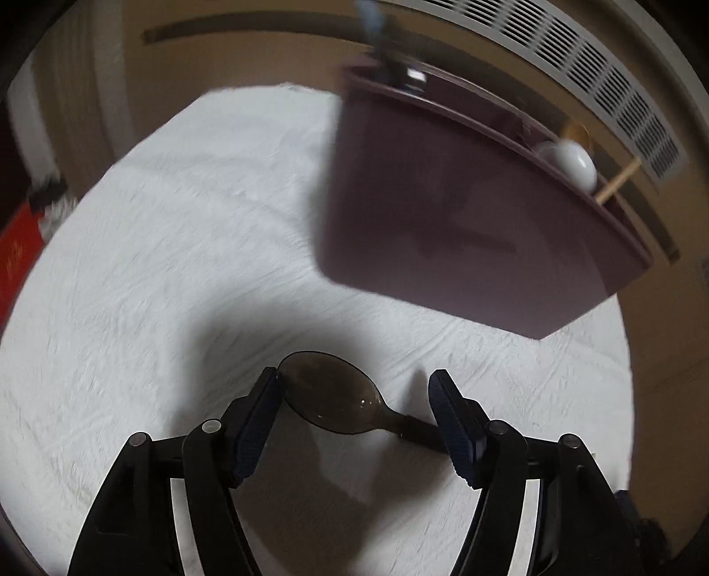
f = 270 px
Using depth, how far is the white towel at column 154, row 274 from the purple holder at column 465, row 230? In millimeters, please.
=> 167 mm
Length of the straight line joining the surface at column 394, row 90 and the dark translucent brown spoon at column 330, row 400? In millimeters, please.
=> approx 122 mm
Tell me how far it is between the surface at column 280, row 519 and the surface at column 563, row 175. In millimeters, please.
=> The distance is about 180 mm.
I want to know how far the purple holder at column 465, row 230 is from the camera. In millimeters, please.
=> 100 mm from the camera.
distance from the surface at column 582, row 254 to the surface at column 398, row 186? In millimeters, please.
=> I get 89 mm.
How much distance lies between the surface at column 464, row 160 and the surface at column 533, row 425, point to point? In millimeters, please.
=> Around 162 mm, point to point.
